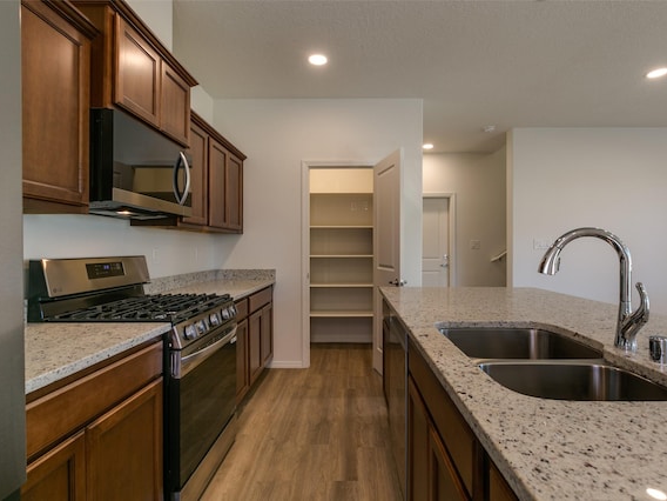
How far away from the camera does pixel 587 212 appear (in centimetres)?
416

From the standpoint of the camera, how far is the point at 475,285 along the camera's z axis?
5.27m

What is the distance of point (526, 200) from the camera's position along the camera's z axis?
4.19m

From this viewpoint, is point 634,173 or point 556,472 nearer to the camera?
point 556,472

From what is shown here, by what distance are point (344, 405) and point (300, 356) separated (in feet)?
3.18

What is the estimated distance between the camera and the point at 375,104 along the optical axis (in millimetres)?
3532

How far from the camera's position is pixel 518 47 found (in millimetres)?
2578

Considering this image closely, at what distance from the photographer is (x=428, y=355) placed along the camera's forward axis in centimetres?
96

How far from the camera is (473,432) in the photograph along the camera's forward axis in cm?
64

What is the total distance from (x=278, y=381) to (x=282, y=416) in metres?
0.68

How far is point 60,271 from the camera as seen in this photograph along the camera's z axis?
1.65 metres

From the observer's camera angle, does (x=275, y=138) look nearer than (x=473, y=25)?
No

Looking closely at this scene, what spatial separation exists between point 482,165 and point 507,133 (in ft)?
3.11

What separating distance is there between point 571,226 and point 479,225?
133cm

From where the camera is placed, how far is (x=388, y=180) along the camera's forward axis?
3236mm

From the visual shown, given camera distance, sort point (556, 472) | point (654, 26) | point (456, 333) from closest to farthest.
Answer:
point (556, 472)
point (456, 333)
point (654, 26)

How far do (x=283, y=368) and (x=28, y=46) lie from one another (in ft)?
9.85

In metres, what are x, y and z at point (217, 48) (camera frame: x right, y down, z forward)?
(-0.86, -1.51, 2.71)

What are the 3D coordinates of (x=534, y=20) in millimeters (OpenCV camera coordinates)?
(1325, -1507, 2271)

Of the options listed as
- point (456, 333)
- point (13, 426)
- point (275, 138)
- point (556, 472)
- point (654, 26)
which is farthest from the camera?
point (275, 138)

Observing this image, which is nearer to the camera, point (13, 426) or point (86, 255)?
point (13, 426)

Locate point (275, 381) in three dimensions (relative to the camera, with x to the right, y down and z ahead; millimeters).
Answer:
(-512, 1168, 3188)

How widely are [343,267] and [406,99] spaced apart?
215 centimetres
